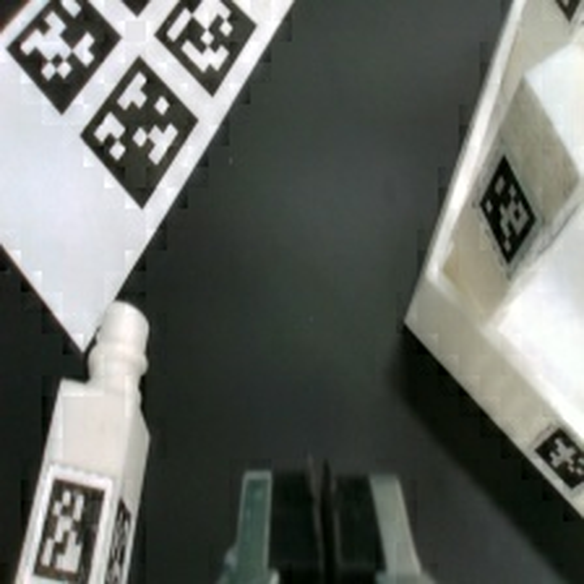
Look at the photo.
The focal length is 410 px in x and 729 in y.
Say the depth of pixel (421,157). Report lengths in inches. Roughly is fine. roughly 10 inches
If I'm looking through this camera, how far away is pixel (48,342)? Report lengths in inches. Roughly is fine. roughly 8 inches
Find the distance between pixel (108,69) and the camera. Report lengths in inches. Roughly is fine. roughly 10 inches
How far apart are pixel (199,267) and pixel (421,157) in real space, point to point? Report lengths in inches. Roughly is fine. roughly 6 inches
